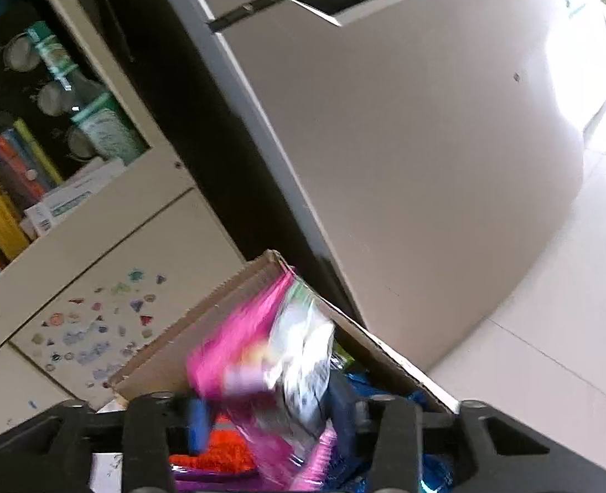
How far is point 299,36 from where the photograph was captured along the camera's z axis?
31.0 centimetres

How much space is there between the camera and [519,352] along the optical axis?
568 mm

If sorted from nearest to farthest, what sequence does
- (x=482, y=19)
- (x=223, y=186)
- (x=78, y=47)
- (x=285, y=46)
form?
(x=285, y=46)
(x=78, y=47)
(x=482, y=19)
(x=223, y=186)

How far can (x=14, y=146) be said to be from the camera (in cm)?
36.0

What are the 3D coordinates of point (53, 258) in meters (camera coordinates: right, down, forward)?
(-0.248, 0.008, 0.357)

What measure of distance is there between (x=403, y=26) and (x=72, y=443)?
41.2 centimetres

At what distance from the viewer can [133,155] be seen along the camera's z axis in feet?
1.319

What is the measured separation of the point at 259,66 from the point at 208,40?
0.087 meters

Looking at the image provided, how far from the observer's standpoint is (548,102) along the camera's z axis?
1.770 ft

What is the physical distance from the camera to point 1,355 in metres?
0.346

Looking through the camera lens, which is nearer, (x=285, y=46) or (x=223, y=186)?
(x=285, y=46)

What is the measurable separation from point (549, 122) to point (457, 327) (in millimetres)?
367

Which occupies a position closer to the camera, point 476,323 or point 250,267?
point 250,267

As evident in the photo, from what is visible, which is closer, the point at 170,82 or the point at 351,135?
the point at 351,135

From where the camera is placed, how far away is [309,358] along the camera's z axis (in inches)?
4.71

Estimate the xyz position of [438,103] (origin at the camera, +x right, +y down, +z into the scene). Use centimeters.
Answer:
(14.7, -15.6, 41.0)

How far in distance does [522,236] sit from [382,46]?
41.7cm

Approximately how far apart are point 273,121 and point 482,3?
0.318 metres

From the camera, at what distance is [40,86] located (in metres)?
0.360

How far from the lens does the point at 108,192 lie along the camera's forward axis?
369 millimetres

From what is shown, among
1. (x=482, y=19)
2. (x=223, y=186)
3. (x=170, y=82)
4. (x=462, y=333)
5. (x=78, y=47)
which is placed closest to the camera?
(x=78, y=47)

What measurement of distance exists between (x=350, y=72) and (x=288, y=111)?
7.1 cm

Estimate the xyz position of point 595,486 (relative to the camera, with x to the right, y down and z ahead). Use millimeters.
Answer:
(52, 39, 48)
